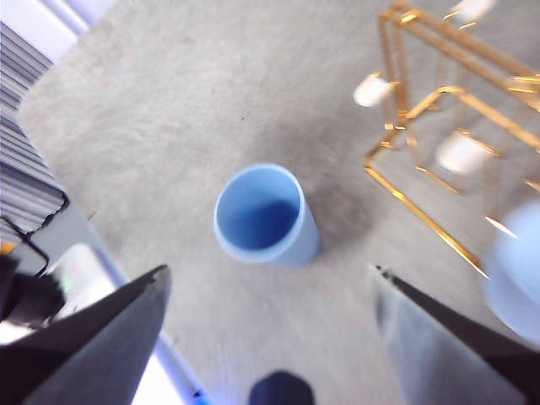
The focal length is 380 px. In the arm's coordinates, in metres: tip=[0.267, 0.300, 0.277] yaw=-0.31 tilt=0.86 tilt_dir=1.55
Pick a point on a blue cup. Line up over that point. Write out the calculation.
Blue cup: at (263, 218)
Where the gripper would land: (361, 341)
Error right in the image ≈ -0.085 m
Error up in the image ≈ 0.119 m
Image right, in the arm's axes = (cos(yaw), sin(yaw)) = (cos(-0.31), sin(-0.31)) = (0.952, -0.305)
Image up, in the arm's axes = (-sin(yaw), cos(yaw)) = (0.305, 0.952)
Move = error right * image right + error up * image up = -0.085 * (0.952, -0.305) + 0.119 * (0.305, 0.952) = (-0.045, 0.139) m
New position = tip + move = (0.267, 0.300) + (-0.045, 0.139) = (0.222, 0.439) m
Length of the move = sqrt((-0.045)^2 + 0.139^2) = 0.146 m
Lined up already (within 0.02 m)? 0.146 >= 0.02, so no
